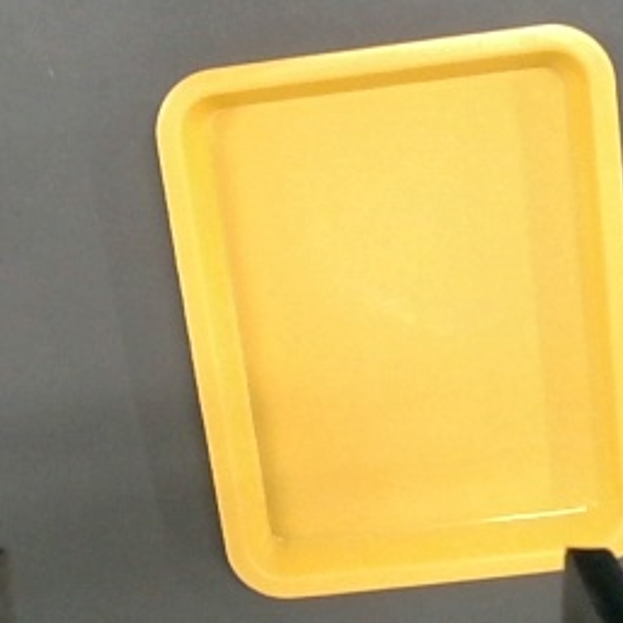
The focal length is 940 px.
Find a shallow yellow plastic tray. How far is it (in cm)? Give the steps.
Location: (398, 216)
Edges: (378, 49), (444, 581)
Size in pixels = √((444 − 378)² + (581 − 49)²) = 536 px
True size ≈ 33.7 cm
Distance from the camera = focal length × true size ÷ size in pixels = 940 × 33.7 ÷ 536 = 59.1 cm
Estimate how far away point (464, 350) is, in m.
0.593
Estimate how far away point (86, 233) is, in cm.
59.2
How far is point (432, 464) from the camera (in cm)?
60.8
